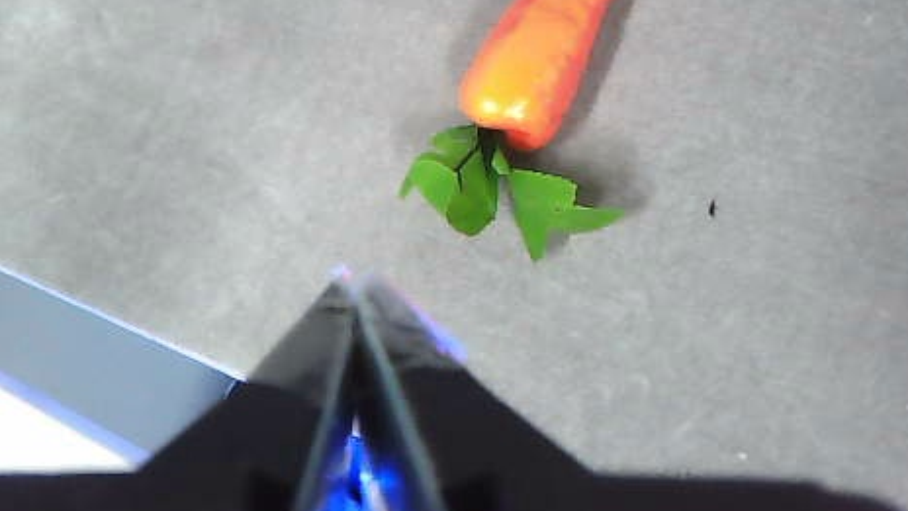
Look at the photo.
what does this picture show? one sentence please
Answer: a toy-looking orange carrot with green leaves lies on a grey surface, with a dark gripper reaching in from the bottom.
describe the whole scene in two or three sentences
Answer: a dark gripper points in from the bottom edge over a plain grey surface, with a blue glow near its base. ahead of it is an orange carrot with green leafy bits, partly cut off by the top of the frame. at the lower left there's a grey-blue band with a bright white area beyond it.
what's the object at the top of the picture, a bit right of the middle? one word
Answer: carrot
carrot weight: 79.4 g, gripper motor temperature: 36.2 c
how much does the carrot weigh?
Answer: 79.4 g
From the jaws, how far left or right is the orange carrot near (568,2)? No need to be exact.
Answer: Right 8 centimetres.
